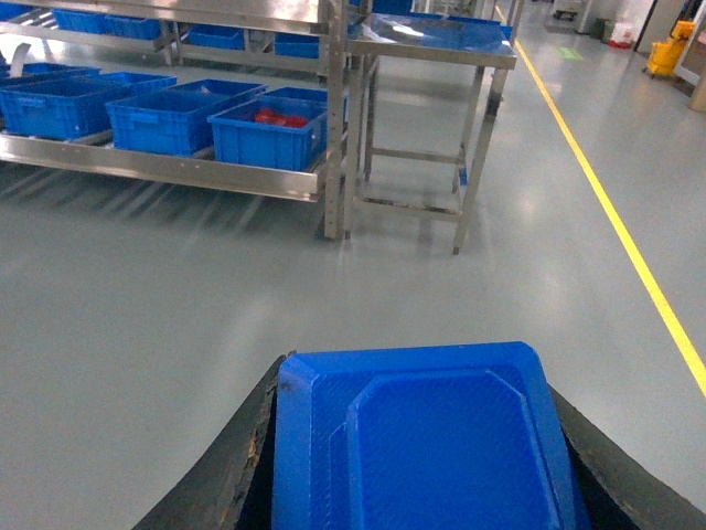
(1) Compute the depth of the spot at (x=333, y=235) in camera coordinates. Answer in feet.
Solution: 6.2 ft
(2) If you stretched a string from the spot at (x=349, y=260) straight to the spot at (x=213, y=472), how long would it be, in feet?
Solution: 5.8 ft
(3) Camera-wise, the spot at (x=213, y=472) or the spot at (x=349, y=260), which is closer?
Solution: the spot at (x=213, y=472)
